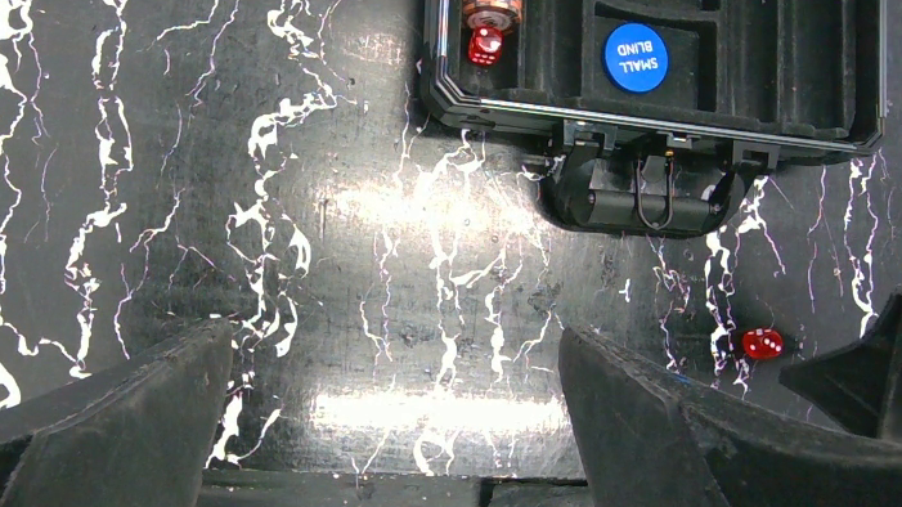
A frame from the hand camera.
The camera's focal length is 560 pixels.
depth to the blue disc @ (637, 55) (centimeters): 38
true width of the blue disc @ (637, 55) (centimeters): 5
